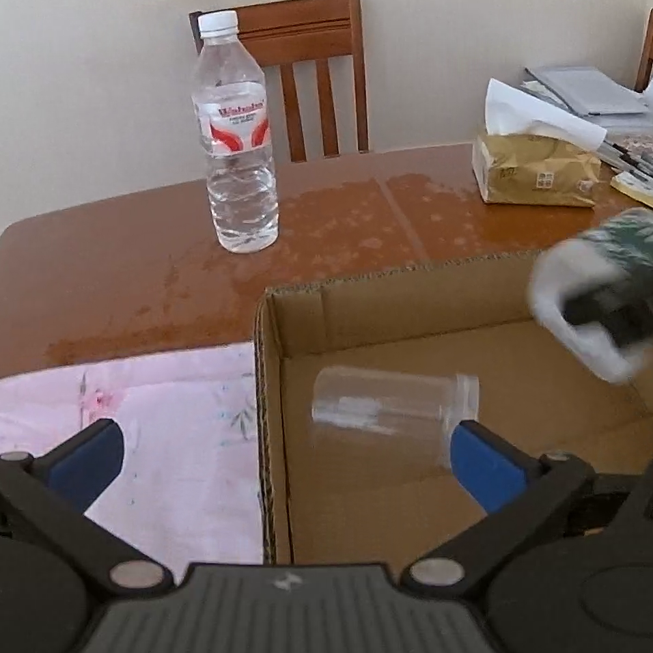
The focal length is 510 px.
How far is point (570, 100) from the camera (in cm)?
99.0
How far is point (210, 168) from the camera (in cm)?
43.0
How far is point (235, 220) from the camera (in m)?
0.46
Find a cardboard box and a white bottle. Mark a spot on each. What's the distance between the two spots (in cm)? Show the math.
Cardboard box: pixel (336, 503), depth ≈ 26.3 cm
White bottle: pixel (230, 93), depth ≈ 38.3 cm
Gap across the image ≈ 28.8 cm
Depth gap = 38.3 - 26.3 = 12.0 cm
Total distance = √(gap across the image² + depth gap²) = √(28.8² + 12.0²) = 31.2 cm
